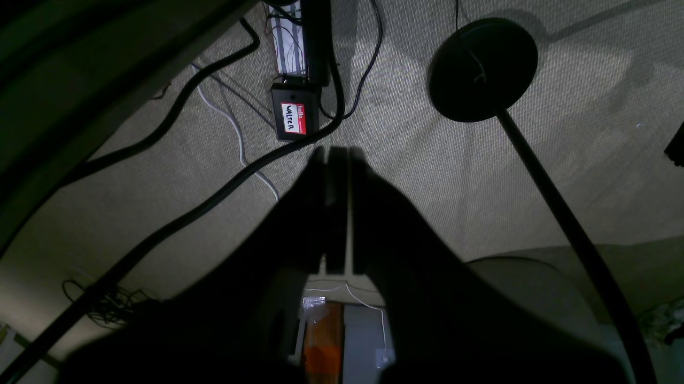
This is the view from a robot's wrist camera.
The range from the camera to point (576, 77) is 45.6 cm.
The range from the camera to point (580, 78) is 45.7 cm.
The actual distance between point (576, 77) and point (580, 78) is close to 0.7 cm.
